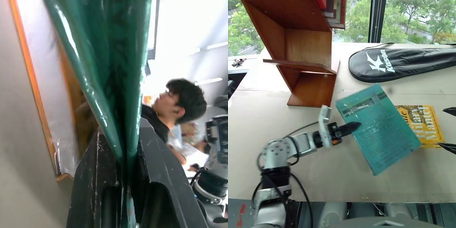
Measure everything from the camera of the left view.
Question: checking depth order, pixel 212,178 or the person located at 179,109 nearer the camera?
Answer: pixel 212,178

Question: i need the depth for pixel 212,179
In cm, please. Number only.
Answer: 34.5

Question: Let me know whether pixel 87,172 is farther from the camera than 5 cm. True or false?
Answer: True.

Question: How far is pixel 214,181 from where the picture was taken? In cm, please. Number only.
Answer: 34.2

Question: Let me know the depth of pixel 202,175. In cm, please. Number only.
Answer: 35.8

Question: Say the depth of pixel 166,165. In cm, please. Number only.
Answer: 6.4

